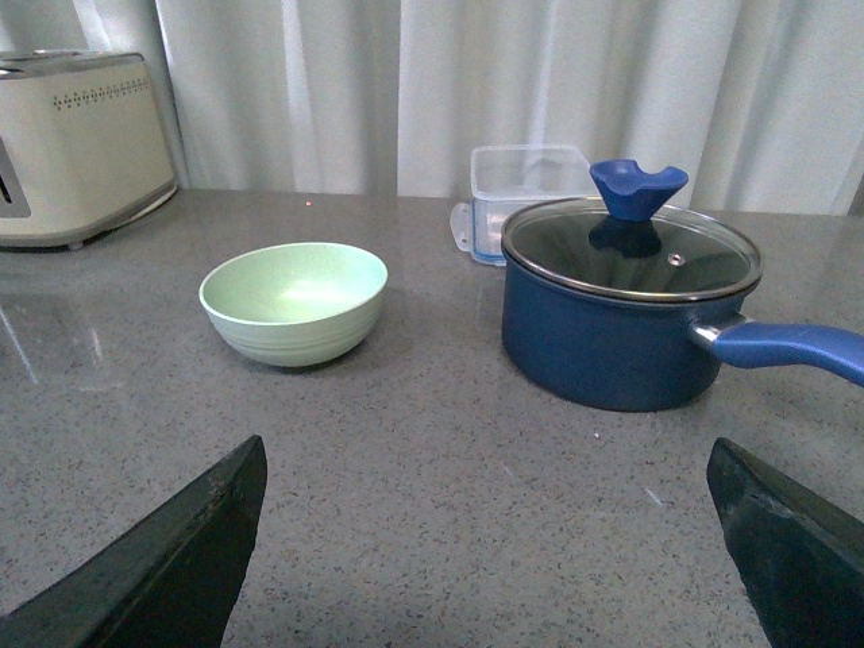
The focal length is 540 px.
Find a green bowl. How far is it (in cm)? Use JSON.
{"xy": [293, 303], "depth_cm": 44.2}
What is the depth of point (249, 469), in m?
0.091
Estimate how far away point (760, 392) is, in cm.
36.6
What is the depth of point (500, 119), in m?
0.683
